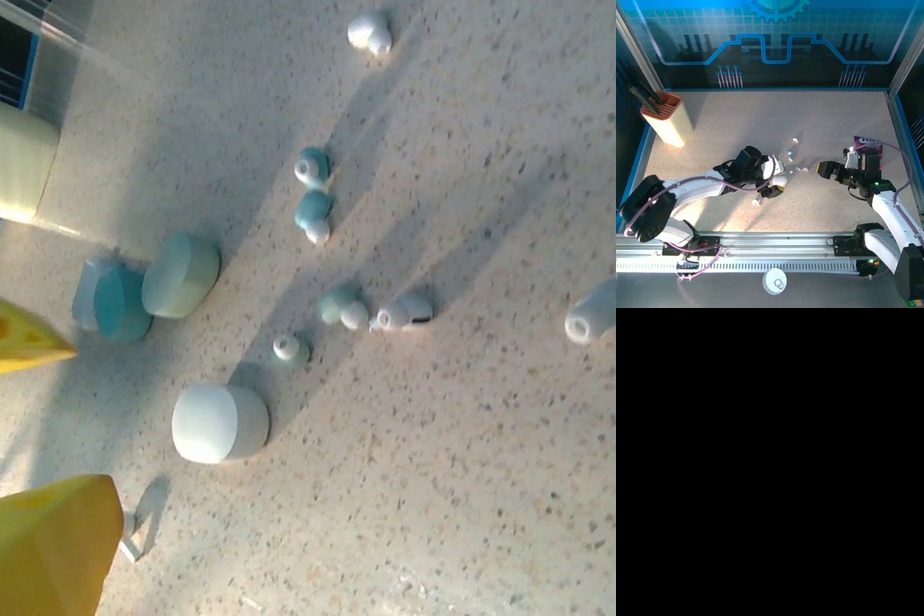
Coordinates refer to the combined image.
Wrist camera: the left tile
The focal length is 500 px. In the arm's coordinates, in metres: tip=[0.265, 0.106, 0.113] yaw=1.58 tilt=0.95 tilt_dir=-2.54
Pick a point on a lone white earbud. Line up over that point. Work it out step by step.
Lone white earbud: pixel (604, 310)
Going straight down, the gripper lands at: (552, 478)
Offset right in the picture: about 0.027 m
Offset up in the picture: about 0.051 m
Picture right, in the arm's axes = (cos(yaw), sin(yaw)) = (cos(1.58), sin(1.58)) = (-0.009, 1.000)
Picture up, in the arm's axes = (-sin(yaw), cos(yaw)) = (-1.000, -0.009)
Move = offset right * picture right + offset up * picture up = 0.027 * (-0.009, 1.000) + 0.051 * (-1.000, -0.009) = (-0.051, 0.027) m
Goal = tip + move = (0.265, 0.106) + (-0.051, 0.027) = (0.214, 0.133) m
Length of the move = sqrt((-0.051)^2 + 0.027^2) = 0.058 m
Lined up before the move (within 0.02 m)? 0.058 >= 0.02, so no
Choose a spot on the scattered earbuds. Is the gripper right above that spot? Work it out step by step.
Scattered earbuds: pixel (404, 312)
Going straight down, the gripper lands at: (552, 478)
Offset right in the picture: about -0.046 m
Offset up in the picture: about 0.063 m
Picture right, in the arm's axes = (cos(yaw), sin(yaw)) = (cos(1.58), sin(1.58)) = (-0.009, 1.000)
Picture up, in the arm's axes = (-sin(yaw), cos(yaw)) = (-1.000, -0.009)
Move = offset right * picture right + offset up * picture up = -0.046 * (-0.009, 1.000) + 0.063 * (-1.000, -0.009) = (-0.063, -0.047) m
Goal = tip + move = (0.265, 0.106) + (-0.063, -0.047) = (0.202, 0.059) m
Length of the move = sqrt((-0.063)^2 + (-0.047)^2) = 0.079 m
Lined up (within 0.02 m)? 0.079 >= 0.02, so no
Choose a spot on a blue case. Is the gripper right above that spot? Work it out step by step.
Blue case: pixel (109, 302)
Going straight down, the gripper lands at: (552, 478)
Offset right in the picture: about -0.288 m
Offset up in the picture: about 0.114 m
Picture right, in the arm's axes = (cos(yaw), sin(yaw)) = (cos(1.58), sin(1.58)) = (-0.009, 1.000)
Picture up, in the arm's axes = (-sin(yaw), cos(yaw)) = (-1.000, -0.009)
Move = offset right * picture right + offset up * picture up = -0.288 * (-0.009, 1.000) + 0.114 * (-1.000, -0.009) = (-0.111, -0.289) m
Goal = tip + move = (0.265, 0.106) + (-0.111, -0.289) = (0.154, -0.183) m
Length of the move = sqrt((-0.111)^2 + (-0.289)^2) = 0.310 m
Lined up (within 0.02 m)? 0.310 >= 0.02, so no
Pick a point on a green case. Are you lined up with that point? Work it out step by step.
Green case: pixel (181, 272)
Going straight down, the gripper lands at: (552, 478)
Offset right in the picture: about -0.197 m
Offset up in the picture: about 0.114 m
Picture right, in the arm's axes = (cos(yaw), sin(yaw)) = (cos(1.58), sin(1.58)) = (-0.009, 1.000)
Picture up, in the arm's axes = (-sin(yaw), cos(yaw)) = (-1.000, -0.009)
Move = offset right * picture right + offset up * picture up = -0.197 * (-0.009, 1.000) + 0.114 * (-1.000, -0.009) = (-0.112, -0.198) m
Goal = tip + move = (0.265, 0.106) + (-0.112, -0.198) = (0.153, -0.092) m
Length of the move = sqrt((-0.112)^2 + (-0.198)^2) = 0.227 m
Lined up (within 0.02 m)? 0.227 >= 0.02, so no
